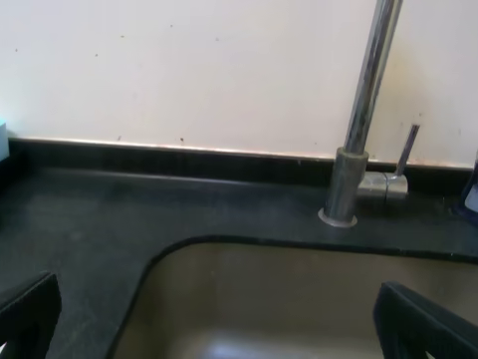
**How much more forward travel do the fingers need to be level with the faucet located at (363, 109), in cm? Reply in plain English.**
28.0 centimetres.

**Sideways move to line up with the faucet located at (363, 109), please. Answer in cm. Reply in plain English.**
Should be 15.1 centimetres to the right.

